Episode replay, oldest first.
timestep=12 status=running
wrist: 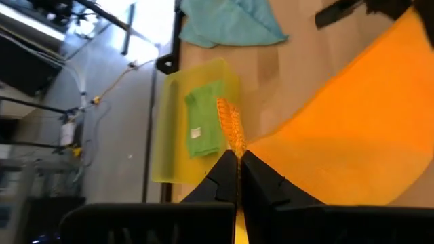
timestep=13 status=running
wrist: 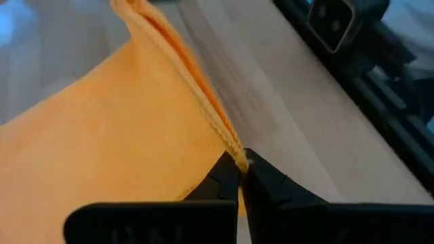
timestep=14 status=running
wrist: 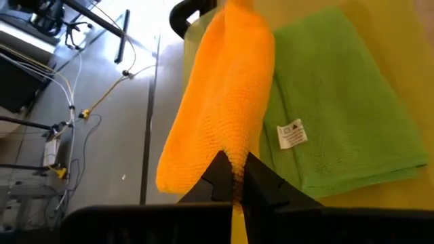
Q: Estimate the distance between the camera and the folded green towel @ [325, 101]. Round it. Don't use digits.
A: Eighteen centimetres.
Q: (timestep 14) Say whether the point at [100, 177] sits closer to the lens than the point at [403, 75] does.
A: Nope.
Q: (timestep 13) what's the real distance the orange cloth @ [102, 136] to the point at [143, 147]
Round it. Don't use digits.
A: Five centimetres.
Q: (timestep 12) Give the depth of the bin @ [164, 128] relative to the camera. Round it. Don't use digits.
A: Fifty-four centimetres.
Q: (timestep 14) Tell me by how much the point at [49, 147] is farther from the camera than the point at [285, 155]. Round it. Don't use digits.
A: Two hundred thirty-three centimetres.
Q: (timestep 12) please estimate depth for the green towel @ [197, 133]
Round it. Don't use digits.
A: Forty-eight centimetres.
